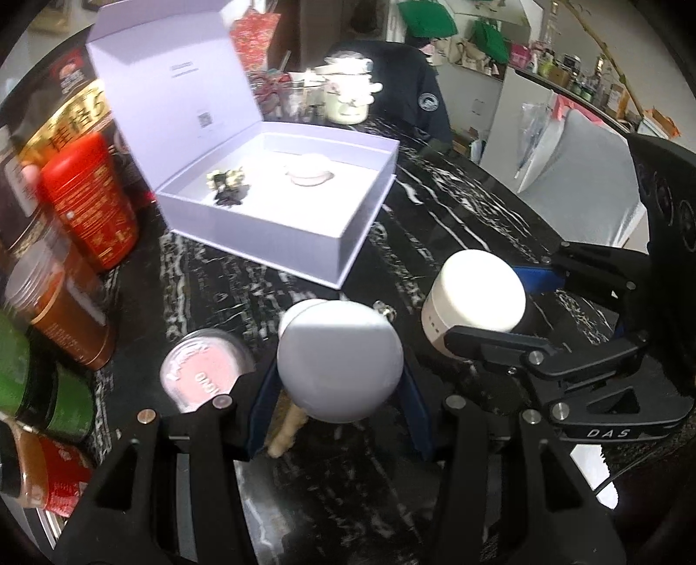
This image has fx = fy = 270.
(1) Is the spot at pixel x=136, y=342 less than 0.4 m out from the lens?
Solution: Yes
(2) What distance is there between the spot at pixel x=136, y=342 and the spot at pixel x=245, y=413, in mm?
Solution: roughly 200 mm
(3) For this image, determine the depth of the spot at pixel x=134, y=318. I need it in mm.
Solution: Roughly 205 mm.
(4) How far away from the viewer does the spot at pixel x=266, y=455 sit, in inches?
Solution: 5.8 in.
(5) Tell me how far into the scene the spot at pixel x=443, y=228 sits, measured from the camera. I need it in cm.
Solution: Approximately 29.8 cm.
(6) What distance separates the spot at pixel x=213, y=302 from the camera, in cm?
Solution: Estimated at 22.3 cm.
